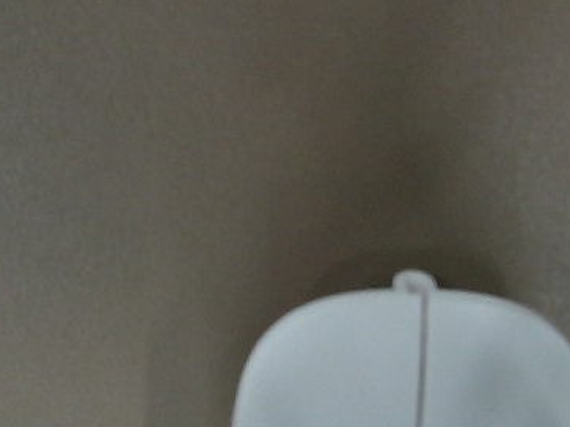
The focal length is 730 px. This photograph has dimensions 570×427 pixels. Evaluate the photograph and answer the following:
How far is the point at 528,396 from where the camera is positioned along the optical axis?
0.108 m

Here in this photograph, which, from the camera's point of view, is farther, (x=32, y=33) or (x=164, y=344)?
(x=164, y=344)

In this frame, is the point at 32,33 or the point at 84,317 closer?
the point at 32,33

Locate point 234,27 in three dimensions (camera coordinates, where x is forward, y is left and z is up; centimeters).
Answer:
(9.7, 0.7, 2.4)

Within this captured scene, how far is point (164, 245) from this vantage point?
11.5 cm

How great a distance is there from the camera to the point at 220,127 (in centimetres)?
10.4

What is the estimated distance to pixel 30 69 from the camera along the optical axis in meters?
0.100

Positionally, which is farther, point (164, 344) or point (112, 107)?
point (164, 344)

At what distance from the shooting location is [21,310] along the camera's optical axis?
120 millimetres

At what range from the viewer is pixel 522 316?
107 mm

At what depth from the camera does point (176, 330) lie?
0.404 ft

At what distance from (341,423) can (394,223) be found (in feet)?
0.104

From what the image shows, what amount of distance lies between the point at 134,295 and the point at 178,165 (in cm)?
2.5

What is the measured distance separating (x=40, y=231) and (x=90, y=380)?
0.031 metres

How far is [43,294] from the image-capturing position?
11.9cm

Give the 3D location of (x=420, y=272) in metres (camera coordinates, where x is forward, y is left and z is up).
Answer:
(0.112, -0.021, -0.009)

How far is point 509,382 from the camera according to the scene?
10.7 cm

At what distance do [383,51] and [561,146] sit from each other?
0.100 feet

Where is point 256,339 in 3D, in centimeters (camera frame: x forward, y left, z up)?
(12.4, 0.5, -2.2)
